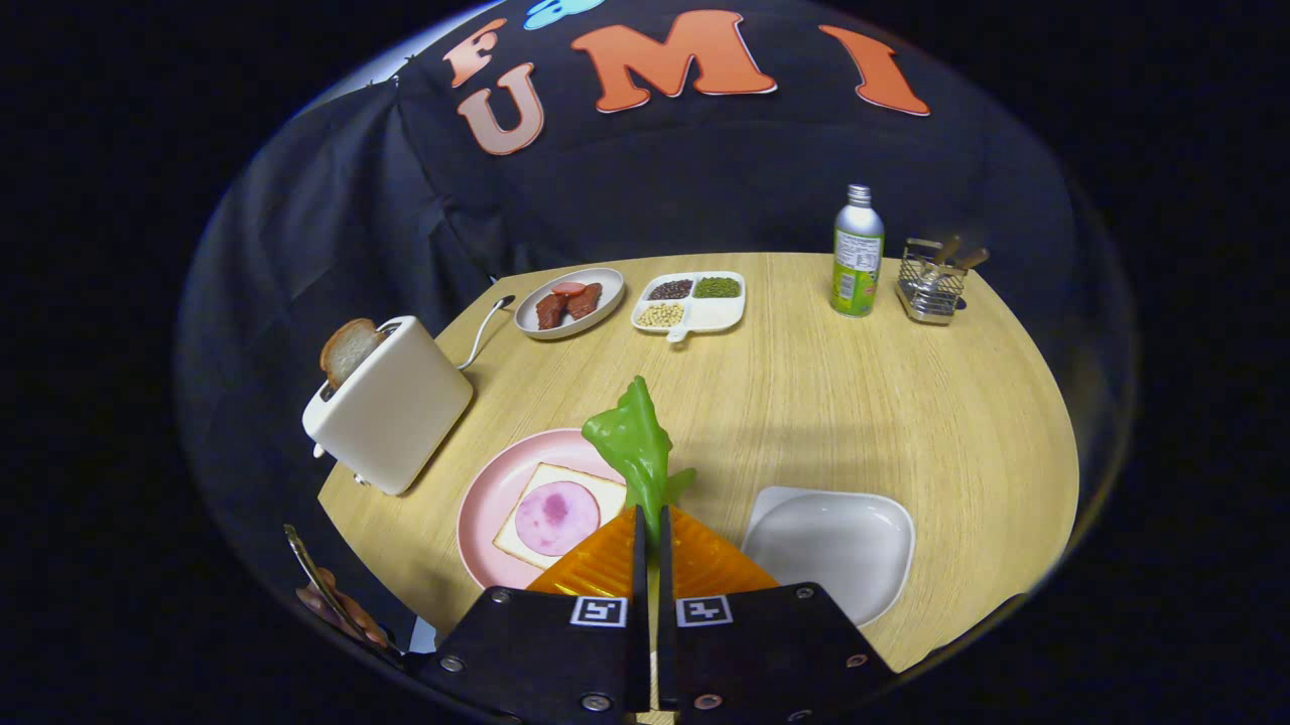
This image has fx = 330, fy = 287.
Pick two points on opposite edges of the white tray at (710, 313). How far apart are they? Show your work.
True span ≈ 16.3 cm
Edges: (632, 312), (744, 300)
Span in pixels = √((744 - 632)² + (312 - 300)²) = 113 px
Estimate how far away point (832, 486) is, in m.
0.228
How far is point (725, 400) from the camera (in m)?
0.328
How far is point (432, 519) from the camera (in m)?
0.287
